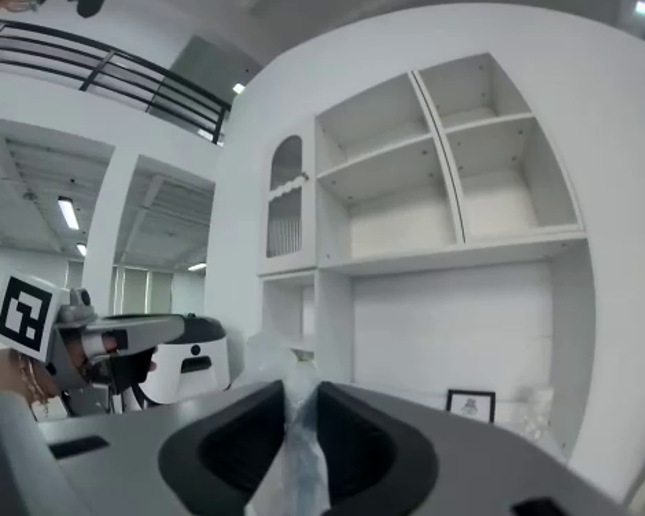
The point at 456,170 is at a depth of 453 mm.
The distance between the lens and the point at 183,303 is 5605 mm.
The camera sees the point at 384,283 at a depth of 753 mm.
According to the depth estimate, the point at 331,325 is 655 mm from the camera.
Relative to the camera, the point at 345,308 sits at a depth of 744 mm.
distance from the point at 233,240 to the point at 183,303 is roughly 5815 mm
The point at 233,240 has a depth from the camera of 1443 mm.
